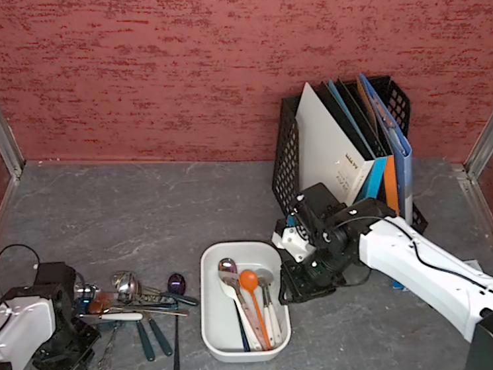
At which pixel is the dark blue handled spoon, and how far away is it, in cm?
(227, 267), 101.4 cm
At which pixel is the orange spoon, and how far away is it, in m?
(248, 280), 0.996 m
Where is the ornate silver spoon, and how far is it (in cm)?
(104, 365), 89.7 cm
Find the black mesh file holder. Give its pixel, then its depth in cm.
(397, 93), 101.7 cm
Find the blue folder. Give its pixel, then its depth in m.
(403, 152), 0.845 m
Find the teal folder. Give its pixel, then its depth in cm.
(374, 166), 82.7 cm
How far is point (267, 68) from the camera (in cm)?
104.8
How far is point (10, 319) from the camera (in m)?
0.57
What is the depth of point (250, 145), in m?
1.23
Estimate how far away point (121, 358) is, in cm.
91.3
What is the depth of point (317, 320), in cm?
96.0
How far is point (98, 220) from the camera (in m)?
1.12
